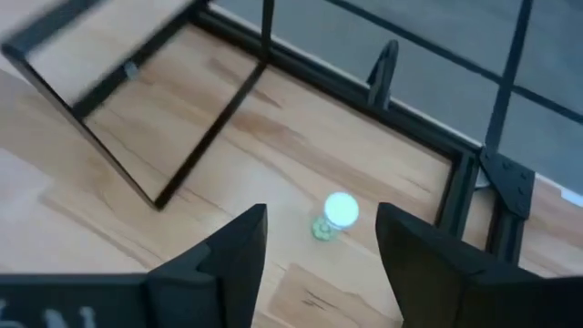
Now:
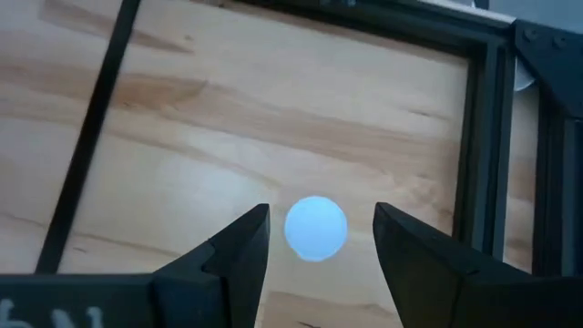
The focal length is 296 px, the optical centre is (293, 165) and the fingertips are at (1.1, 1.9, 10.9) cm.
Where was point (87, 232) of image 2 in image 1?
[190, 189]
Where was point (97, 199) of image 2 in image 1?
[202, 172]
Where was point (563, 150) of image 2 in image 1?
[503, 231]
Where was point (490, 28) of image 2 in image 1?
[466, 146]
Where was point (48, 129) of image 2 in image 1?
[187, 124]
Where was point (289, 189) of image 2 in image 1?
[321, 203]
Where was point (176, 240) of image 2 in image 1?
[240, 210]
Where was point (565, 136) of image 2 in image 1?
[505, 223]
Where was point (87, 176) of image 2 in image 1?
[201, 157]
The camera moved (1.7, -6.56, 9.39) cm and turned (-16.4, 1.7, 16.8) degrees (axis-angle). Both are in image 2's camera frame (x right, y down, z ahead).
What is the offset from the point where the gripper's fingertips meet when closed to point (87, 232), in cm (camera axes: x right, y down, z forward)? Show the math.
In image 1: (190, 189)
Lens distortion: small
Without the rotation = (190, 189) rotated by (16.4, -1.7, -16.8) degrees = (179, 135)
Shift in y = 135 - 232 = -97 px
Pixels from centre = 135 - 165 = -30 px
Depth = (focal length · move down - pixels from centre · move ahead) / shift = (296 · (-6.56) - (-30) · 9.39) / (-97) = (-1941.76 - (-281.7)) / (-97) = -1660.06 / (-97) = 17.1 cm
Right of the camera = (x - centre x) · depth / focal length = (87 - 293) · 17.1 / 296 = -11.9 cm
Down from the camera = (y - centre y) · depth / focal length = (232 - 165) · 17.1 / 296 = 3.9 cm
From the fingertips = (right, down, depth) - fingertips = (-11.9, 3.9, 17.1) - (1.1, 1.9, 10.9) = (-13.0, 2.0, 6.2) cm
Between the fingers? no
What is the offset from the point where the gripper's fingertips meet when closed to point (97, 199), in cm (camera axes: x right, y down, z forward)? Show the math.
In image 1: (202, 172)
Lens distortion: small
Without the rotation = (202, 172) rotated by (16.4, -1.7, -16.8) degrees = (184, 115)
Shift in x = 184 - 97 = 87 px
Pixels from centre = 184 - 293 = -109 px
Depth = (focal length · move right - pixels from centre · move ahead) / shift = (296 · 1.7 - (-109) · 9.39) / 87 = (503.2 - (-1023.51)) / 87 = 1526.71 / 87 = 17.5 cm
Right of the camera ≈ -11.8 cm
Down from the camera ≈ 2.0 cm
From the fingertips = (right, down, depth) - fingertips = (-11.8, 2.0, 17.5) - (1.1, 1.9, 10.9) = (-12.9, 0.1, 6.6) cm
Between the fingers? no
